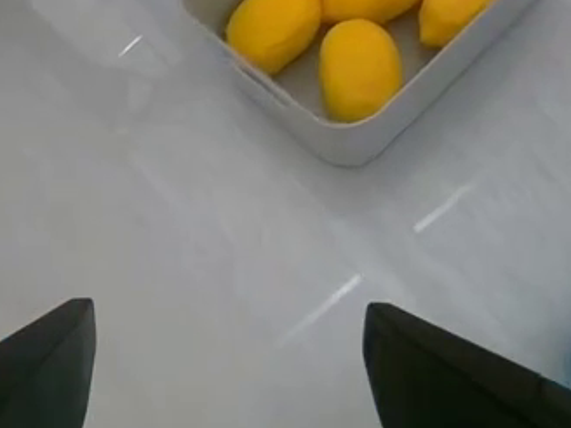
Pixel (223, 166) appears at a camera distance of 366 mm.
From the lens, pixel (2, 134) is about 395 mm away.
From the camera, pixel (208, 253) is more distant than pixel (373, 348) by 244 mm.
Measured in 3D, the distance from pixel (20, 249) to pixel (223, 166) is 153 mm.
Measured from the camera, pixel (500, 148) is 348 mm away.
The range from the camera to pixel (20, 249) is 366 mm.
